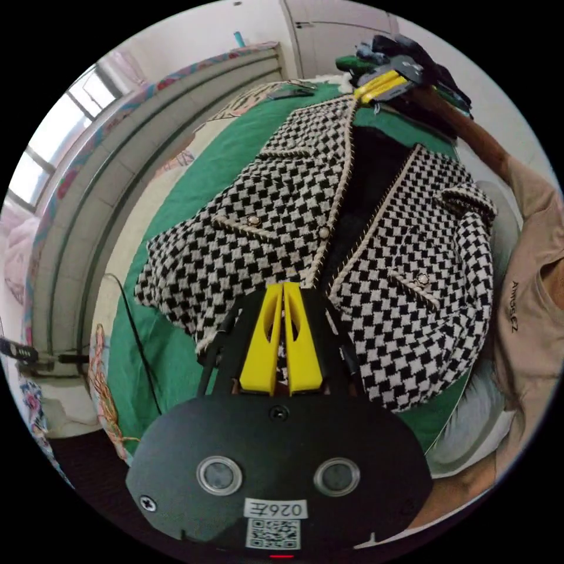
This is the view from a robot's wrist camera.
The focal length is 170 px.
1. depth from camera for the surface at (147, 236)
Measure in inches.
11.1
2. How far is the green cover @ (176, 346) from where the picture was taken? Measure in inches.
9.4
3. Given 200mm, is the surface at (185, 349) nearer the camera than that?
no
